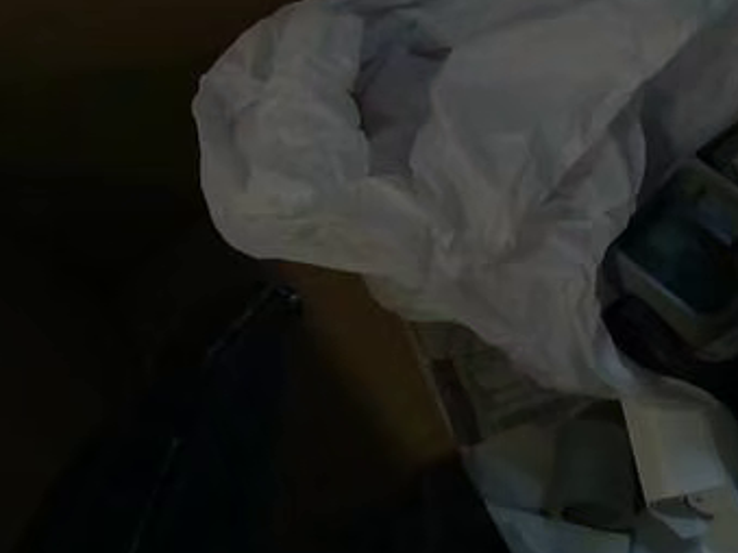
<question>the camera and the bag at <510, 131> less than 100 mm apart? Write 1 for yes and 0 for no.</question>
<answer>0</answer>
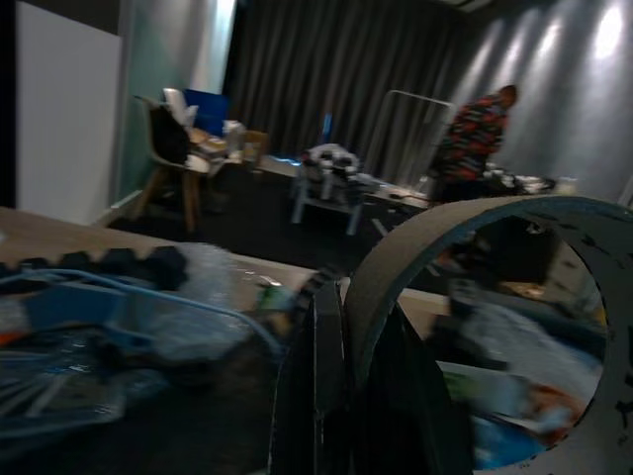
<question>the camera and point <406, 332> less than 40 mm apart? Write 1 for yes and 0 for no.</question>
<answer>0</answer>
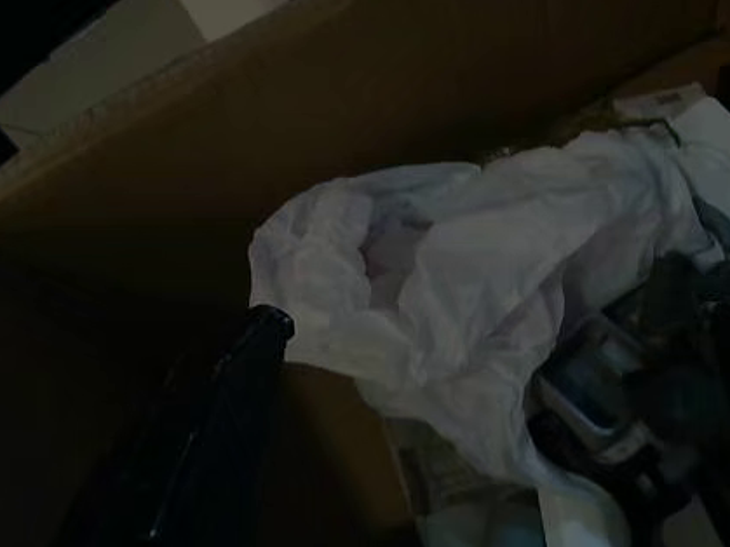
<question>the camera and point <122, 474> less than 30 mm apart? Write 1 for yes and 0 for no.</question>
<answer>0</answer>
